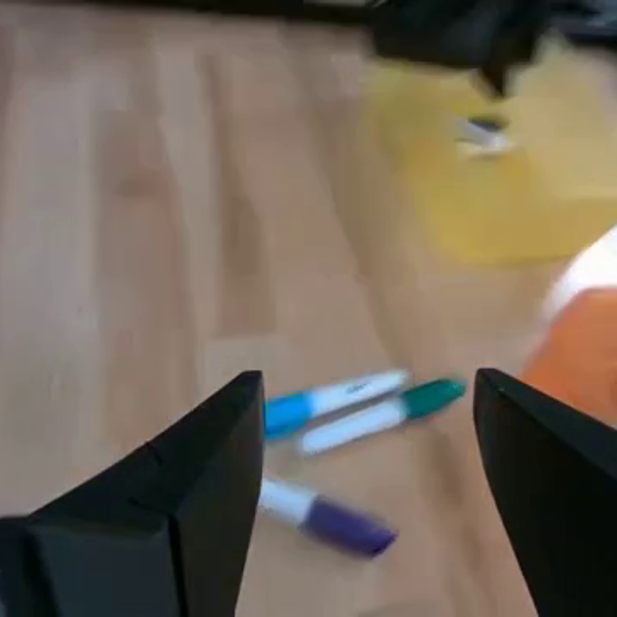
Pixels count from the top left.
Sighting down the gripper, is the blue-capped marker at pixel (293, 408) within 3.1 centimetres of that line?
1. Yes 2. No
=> 2.
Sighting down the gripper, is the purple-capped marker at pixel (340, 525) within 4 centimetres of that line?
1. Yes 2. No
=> 2.
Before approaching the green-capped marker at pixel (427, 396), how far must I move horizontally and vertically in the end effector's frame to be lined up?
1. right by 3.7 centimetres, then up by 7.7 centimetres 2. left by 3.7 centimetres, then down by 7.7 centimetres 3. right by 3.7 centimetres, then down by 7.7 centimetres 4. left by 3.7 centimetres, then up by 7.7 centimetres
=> 3.
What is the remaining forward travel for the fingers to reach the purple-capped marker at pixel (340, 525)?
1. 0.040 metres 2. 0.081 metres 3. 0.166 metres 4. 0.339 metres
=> 2.
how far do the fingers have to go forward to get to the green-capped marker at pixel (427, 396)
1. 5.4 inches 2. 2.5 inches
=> 1.
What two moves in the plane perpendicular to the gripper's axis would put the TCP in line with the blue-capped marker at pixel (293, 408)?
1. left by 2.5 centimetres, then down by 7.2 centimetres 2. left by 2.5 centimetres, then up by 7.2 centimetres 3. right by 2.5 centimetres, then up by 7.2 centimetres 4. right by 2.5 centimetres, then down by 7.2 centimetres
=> 1.
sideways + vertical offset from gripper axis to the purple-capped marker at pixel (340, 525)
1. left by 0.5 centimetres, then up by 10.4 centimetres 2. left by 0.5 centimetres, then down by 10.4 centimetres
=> 2.
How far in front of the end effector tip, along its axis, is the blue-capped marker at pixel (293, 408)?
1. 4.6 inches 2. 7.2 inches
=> 1.
